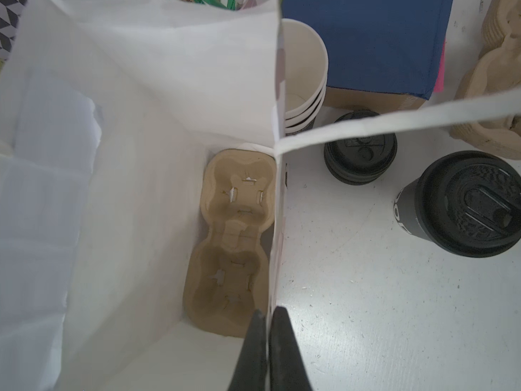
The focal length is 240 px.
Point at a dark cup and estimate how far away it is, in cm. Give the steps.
Pixel: (465, 206)
Endpoints: (445, 249), (488, 154)
Apparent size = √((488 − 445)² + (249 − 154)²) = 104 px
Actual size ≈ 8.9 cm
Distance = focal length × actual size / apparent size = 240 × 8.9 / 104 = 20.5 cm
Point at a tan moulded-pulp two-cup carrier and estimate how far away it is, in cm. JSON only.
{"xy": [226, 280], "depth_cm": 31.3}
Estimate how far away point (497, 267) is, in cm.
29.0
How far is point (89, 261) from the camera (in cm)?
15.9
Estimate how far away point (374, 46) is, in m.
0.297
